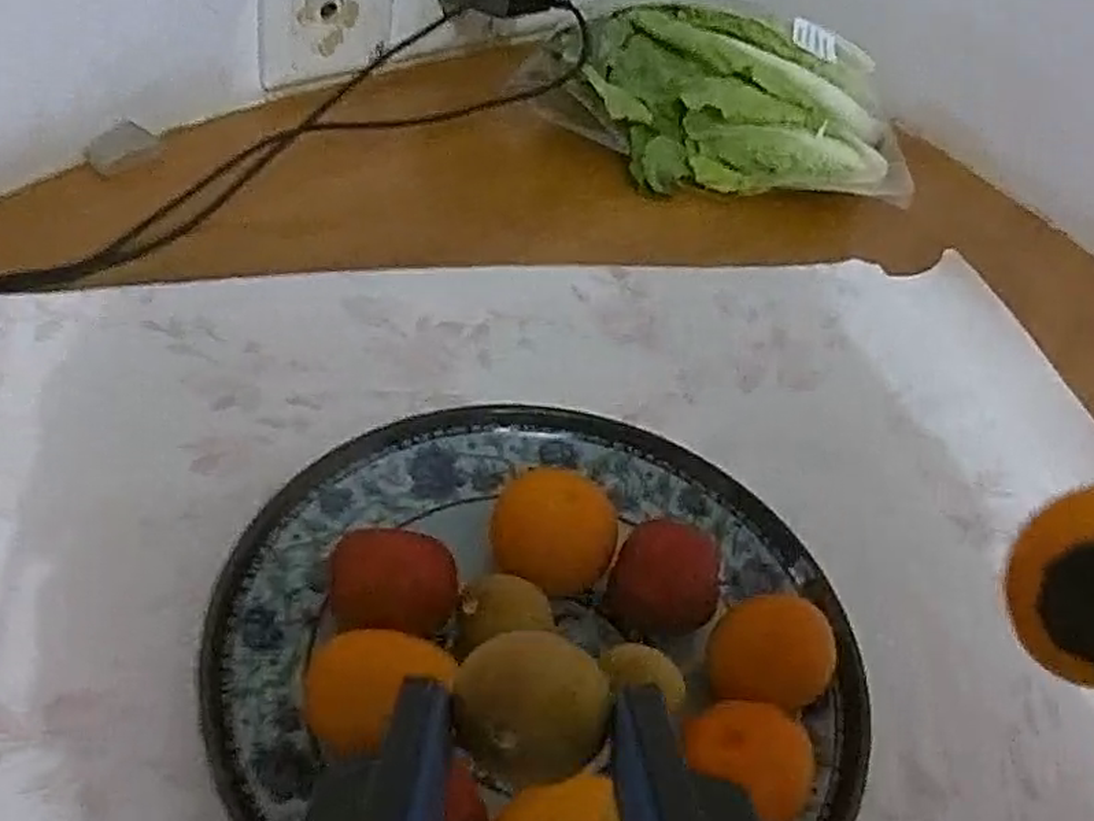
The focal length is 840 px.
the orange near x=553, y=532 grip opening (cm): 3
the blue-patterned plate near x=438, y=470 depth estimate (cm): 25
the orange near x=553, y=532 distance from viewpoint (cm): 22
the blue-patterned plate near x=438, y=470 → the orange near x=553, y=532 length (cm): 5
